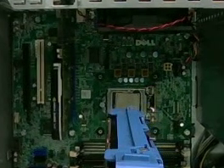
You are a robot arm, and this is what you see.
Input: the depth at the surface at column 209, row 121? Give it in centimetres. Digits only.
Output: 41.2
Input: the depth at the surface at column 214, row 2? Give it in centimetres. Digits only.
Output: 29.4
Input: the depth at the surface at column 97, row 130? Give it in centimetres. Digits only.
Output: 46.2
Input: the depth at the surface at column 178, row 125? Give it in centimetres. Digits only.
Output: 45.8
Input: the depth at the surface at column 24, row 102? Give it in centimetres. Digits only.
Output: 45.7
